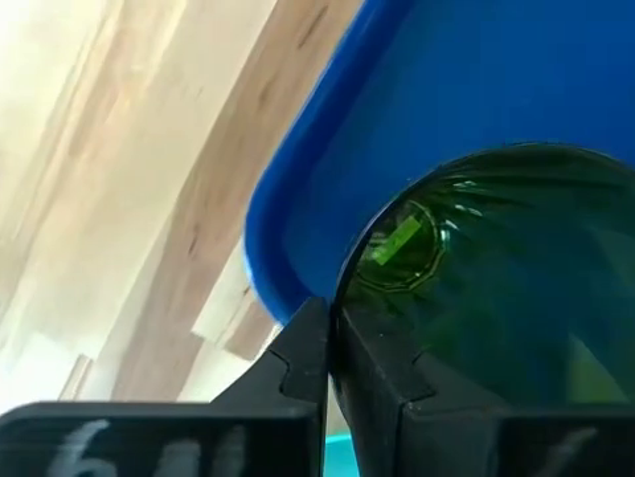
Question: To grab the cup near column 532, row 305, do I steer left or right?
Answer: I'd say right.

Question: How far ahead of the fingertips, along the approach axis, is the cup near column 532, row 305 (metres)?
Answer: That'd be 0.014 m.

